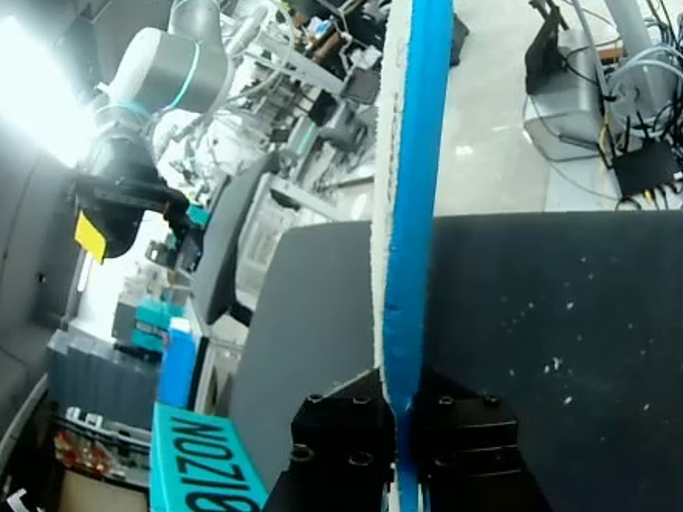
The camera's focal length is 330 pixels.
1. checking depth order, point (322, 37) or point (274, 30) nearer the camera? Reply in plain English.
Point (274, 30).
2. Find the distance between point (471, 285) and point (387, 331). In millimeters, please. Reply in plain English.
Around 185 mm.
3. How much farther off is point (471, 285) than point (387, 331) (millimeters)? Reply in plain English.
Looks like 162 mm.
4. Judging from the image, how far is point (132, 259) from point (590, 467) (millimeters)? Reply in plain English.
roughly 5823 mm
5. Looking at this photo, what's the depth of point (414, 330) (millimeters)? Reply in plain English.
Maybe 73 mm.
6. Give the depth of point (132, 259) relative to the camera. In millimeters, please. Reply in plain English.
Roughly 4647 mm from the viewpoint.
